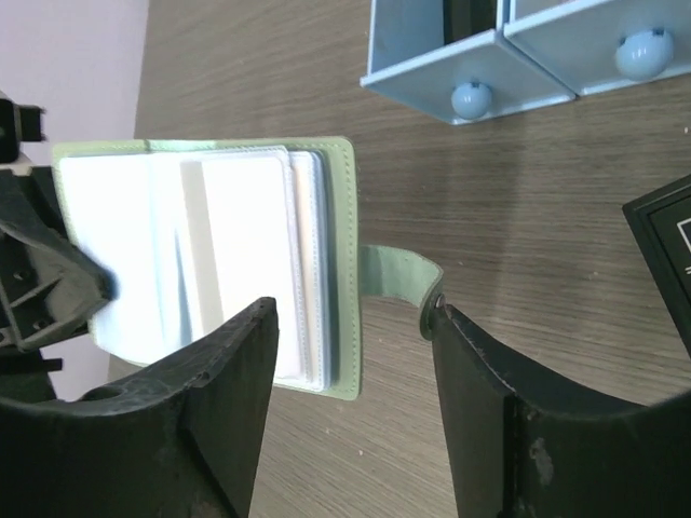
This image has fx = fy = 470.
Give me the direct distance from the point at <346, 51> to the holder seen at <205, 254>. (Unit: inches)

9.0

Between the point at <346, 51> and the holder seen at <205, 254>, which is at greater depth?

point at <346, 51>

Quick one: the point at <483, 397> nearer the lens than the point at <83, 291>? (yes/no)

yes

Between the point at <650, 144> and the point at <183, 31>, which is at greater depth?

point at <183, 31>

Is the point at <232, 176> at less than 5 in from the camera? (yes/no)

no

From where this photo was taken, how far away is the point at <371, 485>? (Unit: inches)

12.0

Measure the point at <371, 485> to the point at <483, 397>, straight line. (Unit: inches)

9.8

